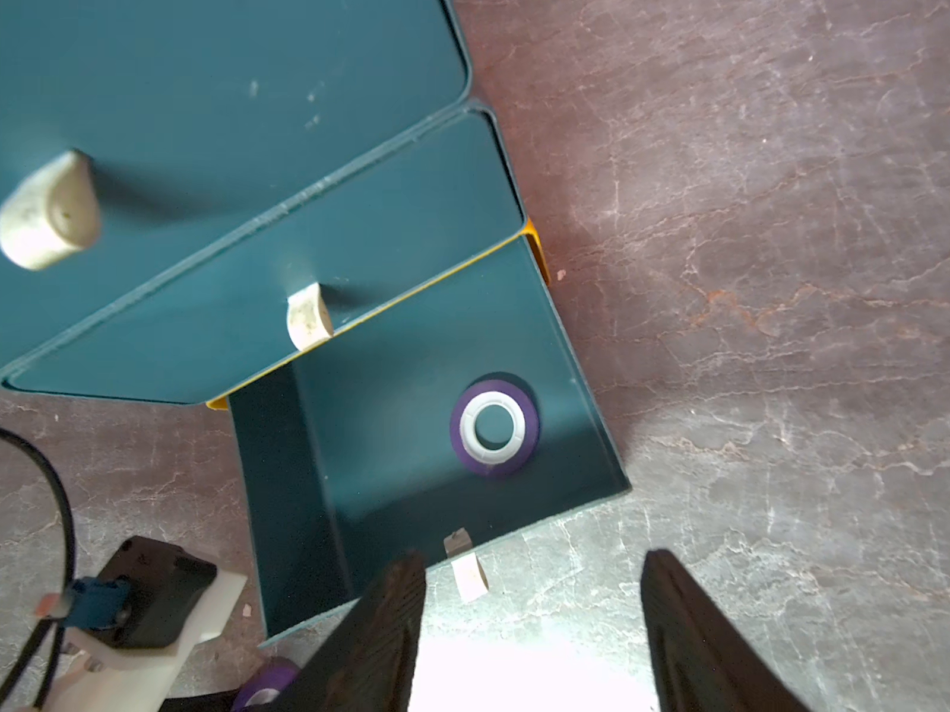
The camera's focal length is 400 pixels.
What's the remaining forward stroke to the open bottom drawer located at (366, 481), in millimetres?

130 millimetres

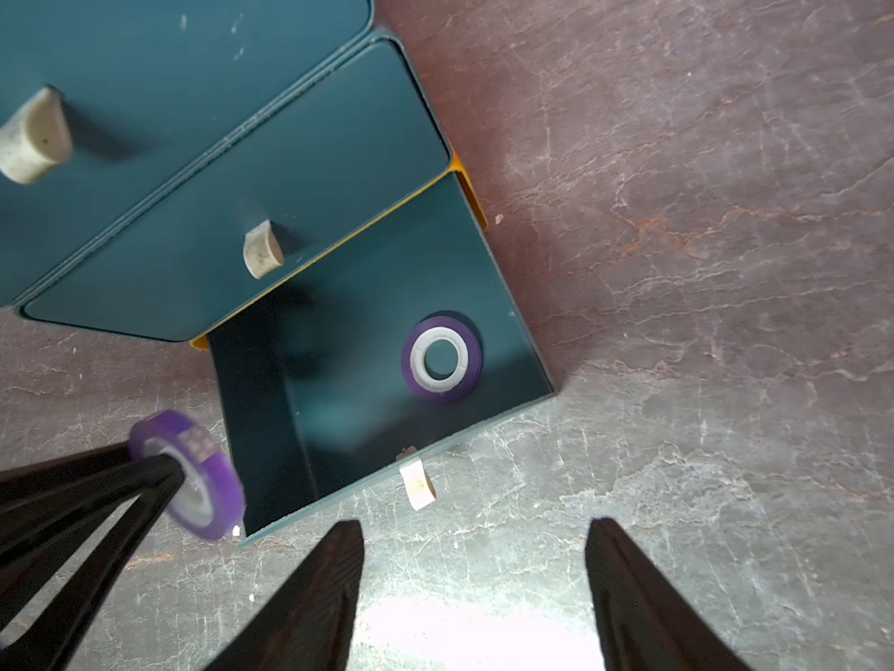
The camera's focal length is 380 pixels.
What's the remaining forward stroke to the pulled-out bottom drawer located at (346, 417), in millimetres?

150 millimetres

